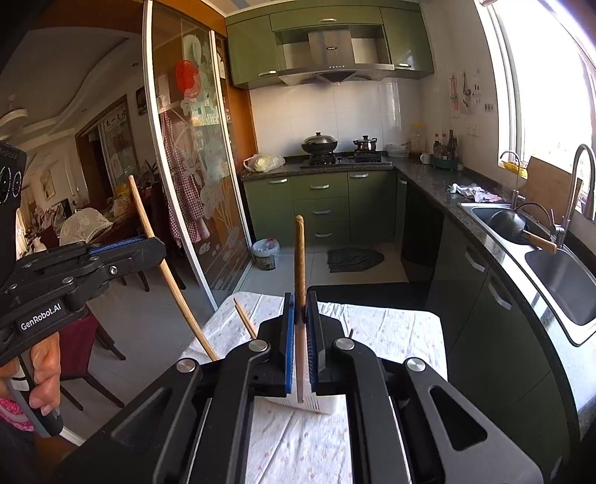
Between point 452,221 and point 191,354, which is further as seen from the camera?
point 452,221

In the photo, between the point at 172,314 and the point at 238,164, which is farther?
the point at 238,164

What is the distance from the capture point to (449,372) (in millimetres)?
711

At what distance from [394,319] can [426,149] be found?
202.5 centimetres

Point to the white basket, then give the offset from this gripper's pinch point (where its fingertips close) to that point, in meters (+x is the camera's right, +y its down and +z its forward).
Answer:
[324, 406], offset (0.045, 0.223, 0.175)

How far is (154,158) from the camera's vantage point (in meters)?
2.306

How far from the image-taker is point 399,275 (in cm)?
166.1

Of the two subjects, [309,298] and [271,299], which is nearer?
[309,298]

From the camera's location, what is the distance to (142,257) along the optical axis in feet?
0.384

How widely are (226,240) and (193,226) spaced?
0.403 metres

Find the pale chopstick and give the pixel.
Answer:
(168, 276)

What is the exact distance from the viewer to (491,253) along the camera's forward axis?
20.15 inches

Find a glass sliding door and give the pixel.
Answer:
(194, 168)

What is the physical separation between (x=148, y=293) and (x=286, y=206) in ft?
5.167

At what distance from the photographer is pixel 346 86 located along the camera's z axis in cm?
177.4

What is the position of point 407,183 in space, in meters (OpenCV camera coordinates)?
(0.744, -0.418, 1.367)

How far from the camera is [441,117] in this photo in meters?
1.444

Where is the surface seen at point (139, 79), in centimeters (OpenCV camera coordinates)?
(-200.1, -213.3, 181.0)

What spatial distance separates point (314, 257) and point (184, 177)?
4.301 ft

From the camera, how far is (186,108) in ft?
3.518
